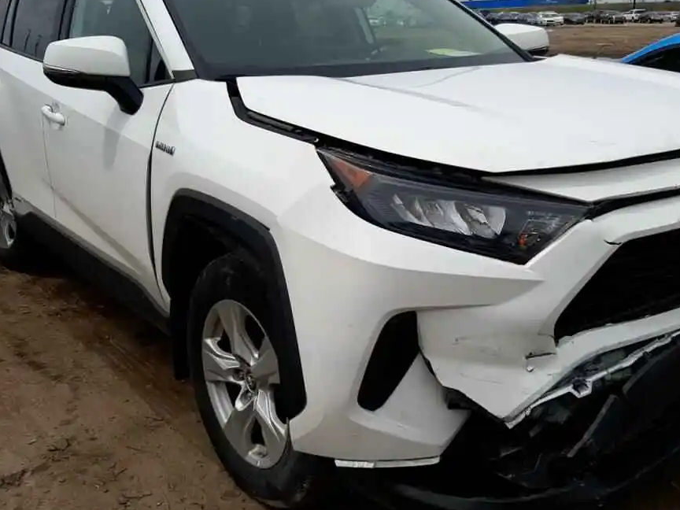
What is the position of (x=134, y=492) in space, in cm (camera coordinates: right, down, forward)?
(-69, 80, 289)

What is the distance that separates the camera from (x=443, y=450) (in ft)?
7.02

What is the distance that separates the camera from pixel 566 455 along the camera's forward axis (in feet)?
6.78

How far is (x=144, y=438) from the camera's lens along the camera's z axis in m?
3.22

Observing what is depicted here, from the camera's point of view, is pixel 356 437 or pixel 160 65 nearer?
pixel 356 437

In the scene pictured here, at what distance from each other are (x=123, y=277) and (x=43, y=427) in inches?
25.6

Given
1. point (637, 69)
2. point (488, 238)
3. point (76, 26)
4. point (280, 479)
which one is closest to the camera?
point (488, 238)

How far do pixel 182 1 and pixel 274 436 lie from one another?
65.4 inches

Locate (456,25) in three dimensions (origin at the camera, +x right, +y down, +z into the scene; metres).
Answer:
(0.52, -1.03, 3.72)

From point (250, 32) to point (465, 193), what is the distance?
145 cm

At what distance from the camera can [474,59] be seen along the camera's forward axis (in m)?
3.36

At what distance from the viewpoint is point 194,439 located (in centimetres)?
319

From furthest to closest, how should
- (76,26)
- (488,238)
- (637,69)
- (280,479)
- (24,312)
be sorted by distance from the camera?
(24,312), (76,26), (637,69), (280,479), (488,238)

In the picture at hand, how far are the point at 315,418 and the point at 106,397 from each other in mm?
1651

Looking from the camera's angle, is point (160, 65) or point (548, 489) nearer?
point (548, 489)

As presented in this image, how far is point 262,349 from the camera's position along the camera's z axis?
2515 millimetres

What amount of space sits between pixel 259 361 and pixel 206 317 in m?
0.28

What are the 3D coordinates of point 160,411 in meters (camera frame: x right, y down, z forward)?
(-0.72, 0.63, 3.43)

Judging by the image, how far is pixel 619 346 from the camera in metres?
2.09

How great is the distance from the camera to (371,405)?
2.13 meters

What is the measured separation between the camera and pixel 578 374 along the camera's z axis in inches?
80.7

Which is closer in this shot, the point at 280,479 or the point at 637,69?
the point at 280,479

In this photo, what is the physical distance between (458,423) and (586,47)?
28.7 m
